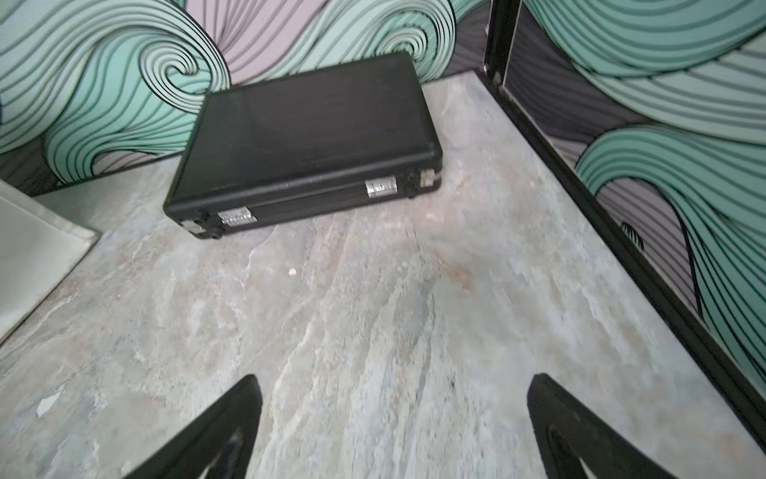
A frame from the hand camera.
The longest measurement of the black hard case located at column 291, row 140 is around 29.0 centimetres.
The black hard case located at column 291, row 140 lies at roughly 30.8 centimetres from the camera.
